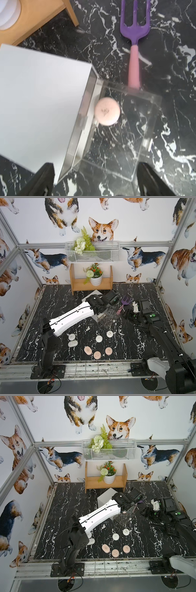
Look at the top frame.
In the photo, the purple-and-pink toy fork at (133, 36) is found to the right of the gripper.
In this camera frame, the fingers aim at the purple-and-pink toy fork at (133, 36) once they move up.
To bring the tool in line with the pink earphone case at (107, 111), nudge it right.
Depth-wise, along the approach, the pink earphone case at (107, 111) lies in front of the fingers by five inches.
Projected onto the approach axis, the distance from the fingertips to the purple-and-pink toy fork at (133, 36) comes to eleven inches.
